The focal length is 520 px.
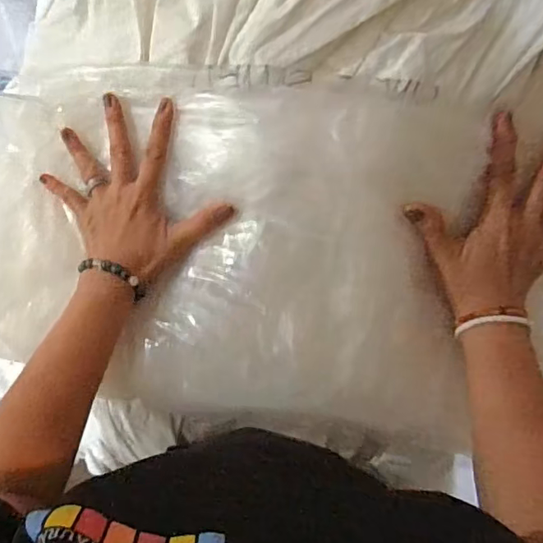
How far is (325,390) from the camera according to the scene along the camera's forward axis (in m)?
0.476

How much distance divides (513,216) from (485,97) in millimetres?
103

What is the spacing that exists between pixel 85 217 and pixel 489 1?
1.215ft

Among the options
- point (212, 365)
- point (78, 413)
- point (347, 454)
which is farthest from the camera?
point (347, 454)

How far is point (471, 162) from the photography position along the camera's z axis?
500 mm

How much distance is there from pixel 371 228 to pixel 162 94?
0.735ft

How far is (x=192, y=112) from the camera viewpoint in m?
0.480

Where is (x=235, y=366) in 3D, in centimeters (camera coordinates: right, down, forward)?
(-3.8, 8.9, 47.1)

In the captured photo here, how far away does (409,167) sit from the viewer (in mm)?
483

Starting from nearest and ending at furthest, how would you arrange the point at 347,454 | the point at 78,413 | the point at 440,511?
the point at 440,511 < the point at 78,413 < the point at 347,454

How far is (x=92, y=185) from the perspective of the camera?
1.633ft

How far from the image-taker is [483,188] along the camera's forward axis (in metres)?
0.505

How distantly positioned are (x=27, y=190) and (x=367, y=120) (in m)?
0.324

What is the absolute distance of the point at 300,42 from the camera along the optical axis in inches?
17.77

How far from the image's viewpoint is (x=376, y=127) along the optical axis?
1.519 ft

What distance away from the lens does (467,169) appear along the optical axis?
500 millimetres

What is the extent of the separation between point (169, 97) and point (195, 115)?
0.032m

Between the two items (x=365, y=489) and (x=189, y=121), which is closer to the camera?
(x=365, y=489)

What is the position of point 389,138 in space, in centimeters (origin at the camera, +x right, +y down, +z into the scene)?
(8.8, -10.5, 46.9)

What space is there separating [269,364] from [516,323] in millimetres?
214

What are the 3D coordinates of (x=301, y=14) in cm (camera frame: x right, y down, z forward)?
(1.5, -19.9, 44.7)

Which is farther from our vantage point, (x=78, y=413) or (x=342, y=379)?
(x=342, y=379)

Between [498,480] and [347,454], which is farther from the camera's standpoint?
[347,454]
